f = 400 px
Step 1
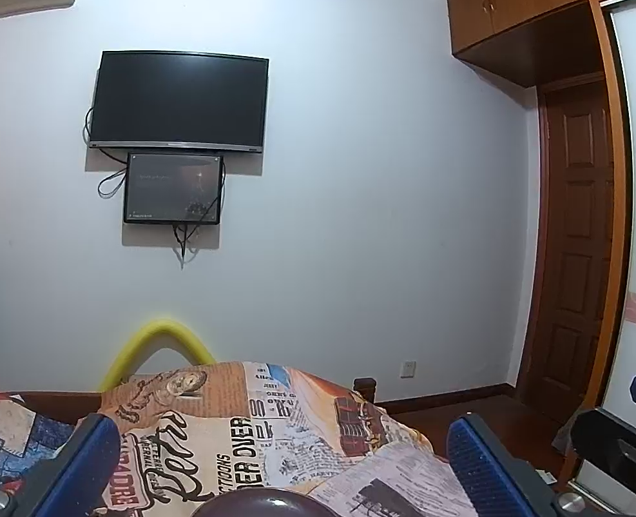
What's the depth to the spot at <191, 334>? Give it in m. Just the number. 1.63
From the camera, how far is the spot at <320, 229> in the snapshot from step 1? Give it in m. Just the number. 1.80
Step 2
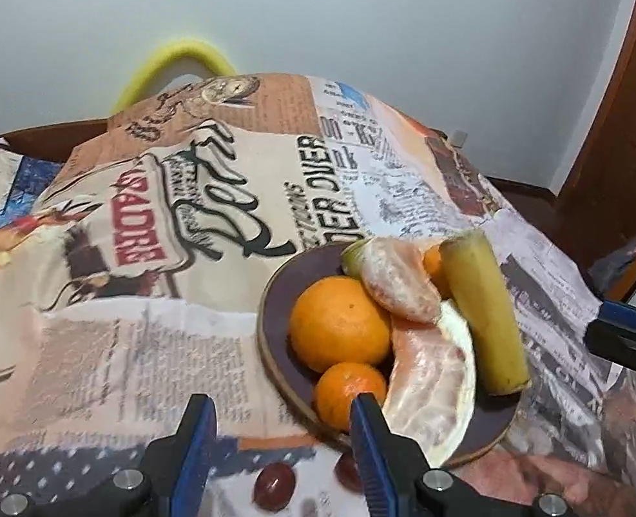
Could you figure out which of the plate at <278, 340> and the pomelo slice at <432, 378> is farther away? plate
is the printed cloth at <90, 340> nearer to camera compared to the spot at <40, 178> yep
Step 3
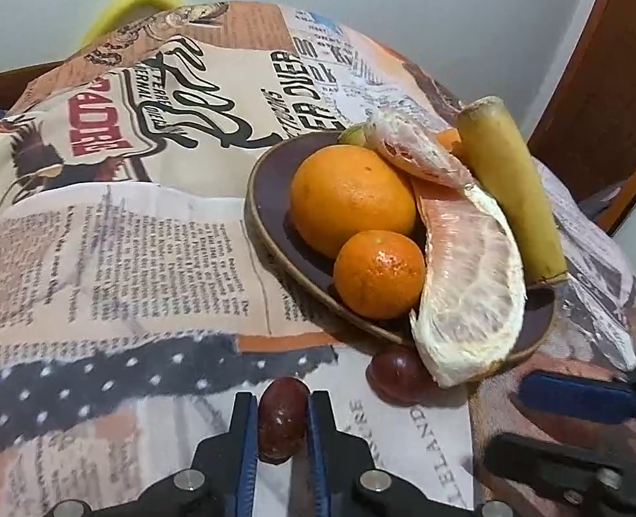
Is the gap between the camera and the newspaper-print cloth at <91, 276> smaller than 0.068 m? nope
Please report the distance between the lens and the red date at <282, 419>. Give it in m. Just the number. 0.11
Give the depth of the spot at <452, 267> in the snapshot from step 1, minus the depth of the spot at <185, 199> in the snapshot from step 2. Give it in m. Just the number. 1.73
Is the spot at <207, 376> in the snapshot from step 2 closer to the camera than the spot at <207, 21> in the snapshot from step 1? yep
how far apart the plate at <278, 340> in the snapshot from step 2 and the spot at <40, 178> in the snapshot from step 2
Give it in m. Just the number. 0.76
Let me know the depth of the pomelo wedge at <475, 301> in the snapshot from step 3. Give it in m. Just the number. 0.15
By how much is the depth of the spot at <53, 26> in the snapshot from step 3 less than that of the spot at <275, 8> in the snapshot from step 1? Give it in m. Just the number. 0.68
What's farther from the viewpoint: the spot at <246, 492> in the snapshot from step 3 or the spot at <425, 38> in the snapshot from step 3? spot at <425, 38> in the snapshot from step 3
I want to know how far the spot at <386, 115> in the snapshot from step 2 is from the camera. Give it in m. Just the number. 0.68
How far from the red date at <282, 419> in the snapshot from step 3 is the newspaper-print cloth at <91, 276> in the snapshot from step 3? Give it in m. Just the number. 0.10
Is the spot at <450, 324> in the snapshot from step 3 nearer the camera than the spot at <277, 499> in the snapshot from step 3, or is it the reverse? spot at <277, 499> in the snapshot from step 3
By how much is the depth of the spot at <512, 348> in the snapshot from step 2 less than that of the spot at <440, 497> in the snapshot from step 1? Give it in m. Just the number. 0.29
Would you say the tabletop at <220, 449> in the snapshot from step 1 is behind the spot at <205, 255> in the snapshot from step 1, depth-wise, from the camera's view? nope
